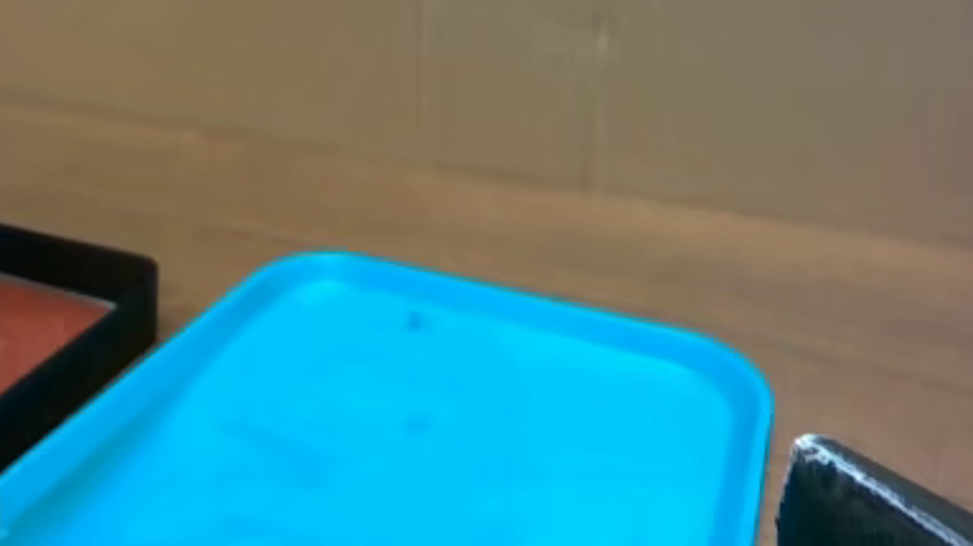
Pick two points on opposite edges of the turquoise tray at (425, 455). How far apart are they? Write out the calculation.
True span: about 33.2 cm
Edge pixels: (36, 445), (765, 445)
Span in the image = 765 - 36 = 729 px
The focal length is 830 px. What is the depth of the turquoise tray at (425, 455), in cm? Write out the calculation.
Depth = focal length * true span / span in the image = 830 * 33.2 / 729 = 37.8 cm
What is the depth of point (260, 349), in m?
0.468
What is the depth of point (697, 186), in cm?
60.9
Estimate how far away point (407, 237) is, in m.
0.591
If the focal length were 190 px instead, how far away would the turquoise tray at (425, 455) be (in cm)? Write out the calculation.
Depth = focal length * true span / span in the image = 190 * 33.2 / 729 = 8.7 cm
